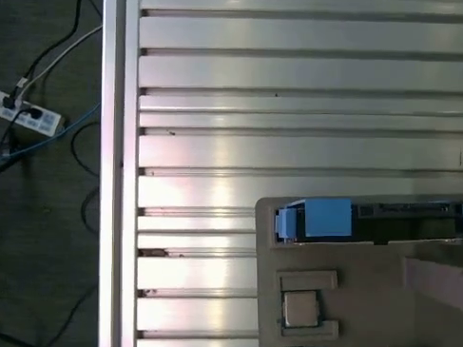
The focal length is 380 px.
The real-world width of the small silver chip is close to 3.4 centimetres.
The small silver chip appears at a camera distance of 35.4 centimetres.
Judging by eye, the disk is 21.9 centimetres from the camera.
